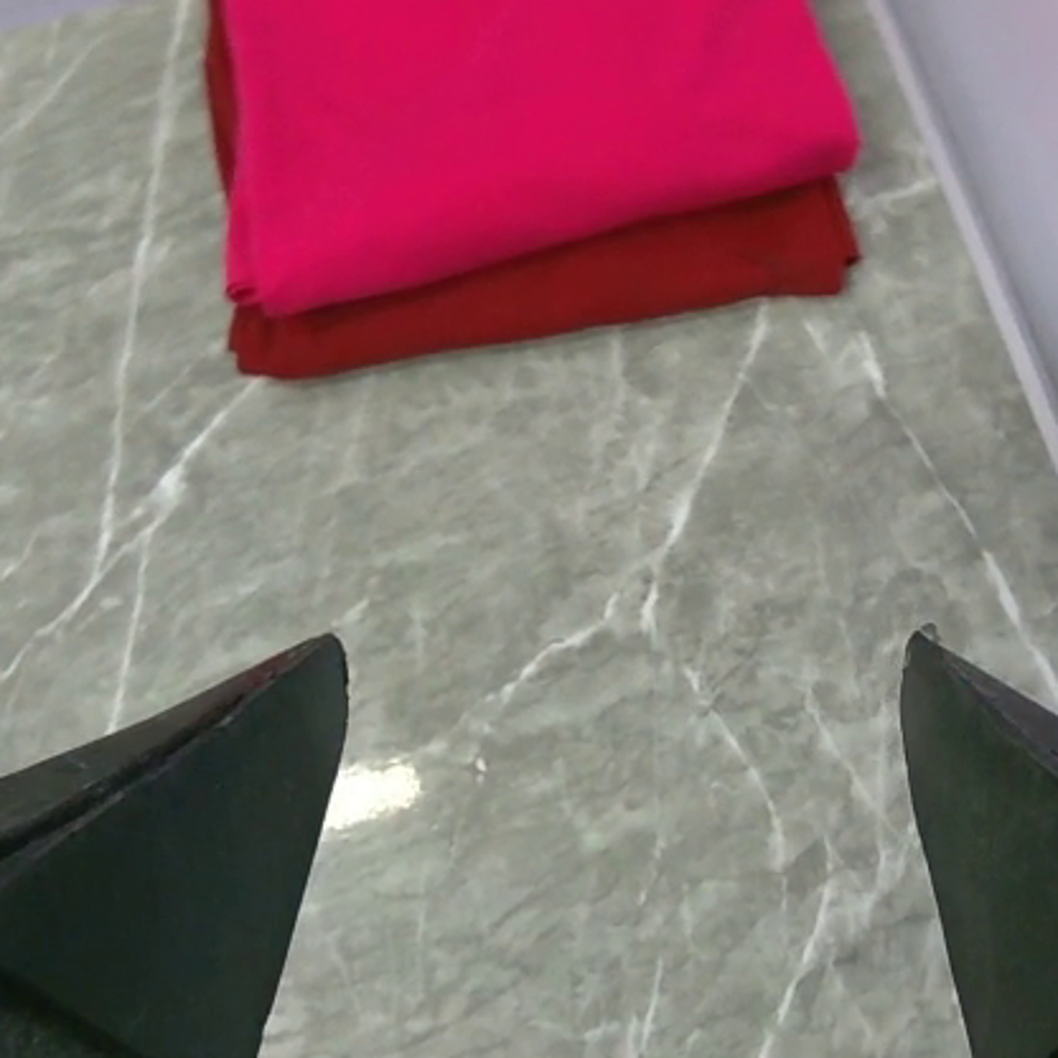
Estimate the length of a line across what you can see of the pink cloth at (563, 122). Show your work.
True size ≈ 25.8 cm
Edge pixels: (241, 126), (854, 120)
Size in pixels = √((854 − 241)² + (126 − 120)²) = 613 px
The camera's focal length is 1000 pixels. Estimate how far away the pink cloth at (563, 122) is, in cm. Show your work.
Depth = focal length × true size ÷ size in pixels = 1000 × 25.8 ÷ 613 = 42.1 cm
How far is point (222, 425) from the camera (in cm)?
44.1
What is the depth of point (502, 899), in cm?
38.2
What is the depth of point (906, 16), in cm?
50.7
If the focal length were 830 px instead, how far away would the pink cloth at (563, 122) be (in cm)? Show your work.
Depth = focal length × true size ÷ size in pixels = 830 × 25.8 ÷ 613 = 34.9 cm
